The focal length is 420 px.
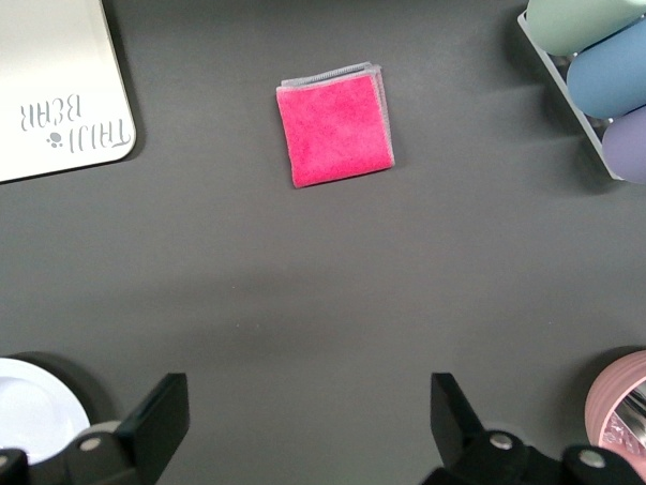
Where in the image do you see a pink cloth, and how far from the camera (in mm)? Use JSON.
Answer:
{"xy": [336, 130], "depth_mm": 470}

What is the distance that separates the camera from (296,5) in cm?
46.3

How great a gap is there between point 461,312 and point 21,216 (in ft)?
1.906

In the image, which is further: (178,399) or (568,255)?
(568,255)

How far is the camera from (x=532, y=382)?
1.775 feet

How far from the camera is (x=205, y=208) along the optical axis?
0.520 m

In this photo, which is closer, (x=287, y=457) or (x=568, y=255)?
(x=568, y=255)

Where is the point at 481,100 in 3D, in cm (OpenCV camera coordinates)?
(18.2, -16.4, 47.1)

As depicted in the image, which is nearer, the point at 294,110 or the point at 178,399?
the point at 178,399

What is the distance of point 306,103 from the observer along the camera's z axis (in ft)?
1.525

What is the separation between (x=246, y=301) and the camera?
1.784 feet

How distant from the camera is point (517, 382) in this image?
0.542 m

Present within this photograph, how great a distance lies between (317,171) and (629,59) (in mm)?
308

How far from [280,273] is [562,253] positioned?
0.352m

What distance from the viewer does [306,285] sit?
533 millimetres

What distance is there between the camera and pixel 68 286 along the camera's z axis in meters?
0.556

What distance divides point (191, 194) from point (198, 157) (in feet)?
0.152

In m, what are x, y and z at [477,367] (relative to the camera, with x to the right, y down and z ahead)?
(0.203, 0.165, 0.542)
